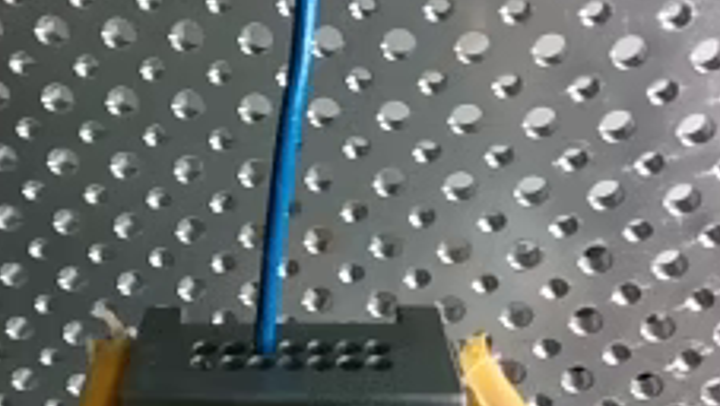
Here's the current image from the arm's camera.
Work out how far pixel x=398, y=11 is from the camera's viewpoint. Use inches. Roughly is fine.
10 inches
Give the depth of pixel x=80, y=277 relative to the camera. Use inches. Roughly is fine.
12 inches
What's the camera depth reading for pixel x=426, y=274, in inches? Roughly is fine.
11 inches
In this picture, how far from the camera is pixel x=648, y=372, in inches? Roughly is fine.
12 inches
